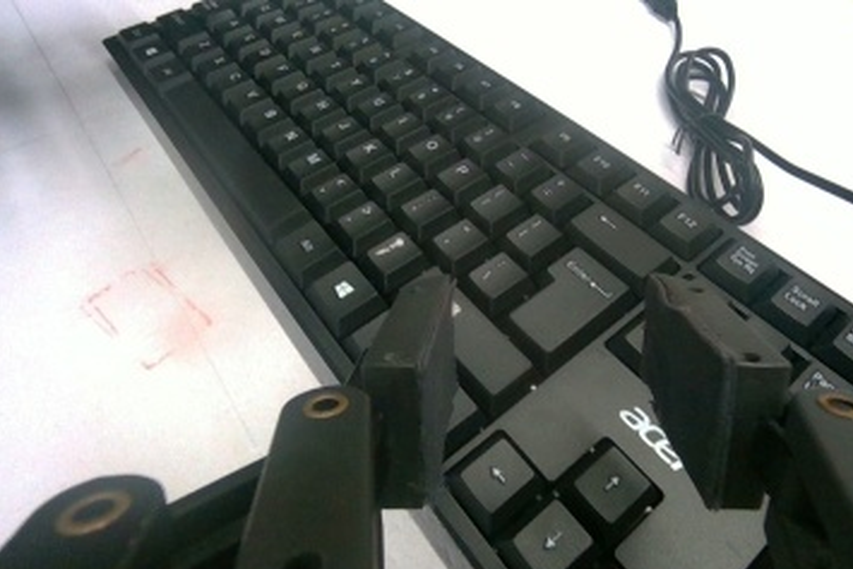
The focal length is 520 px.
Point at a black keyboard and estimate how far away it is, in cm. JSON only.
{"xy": [385, 166], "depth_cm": 19.2}
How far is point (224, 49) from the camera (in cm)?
24.8
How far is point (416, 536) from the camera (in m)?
0.134
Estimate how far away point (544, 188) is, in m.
0.177
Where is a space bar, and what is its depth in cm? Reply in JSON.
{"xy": [248, 178], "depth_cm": 19.0}
